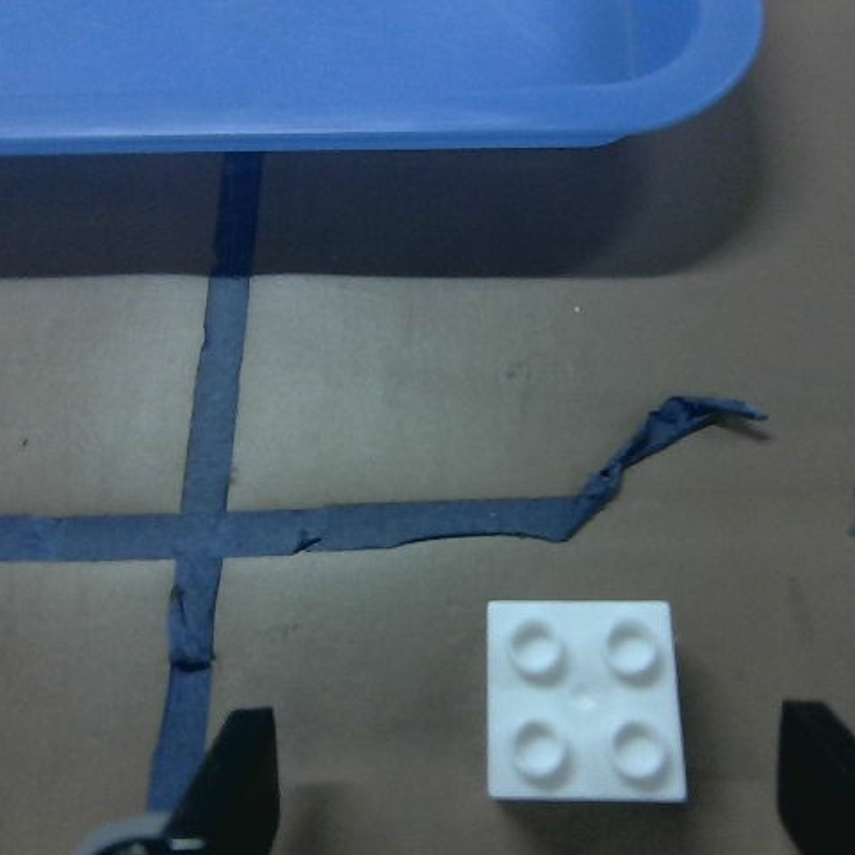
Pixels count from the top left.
Input: If the camera had to dodge the block at (583, 716), which way should it dodge, right or left?
Output: left
Input: To move the block at (583, 716) toward the middle of the image, do I slide it right or left?
Output: left
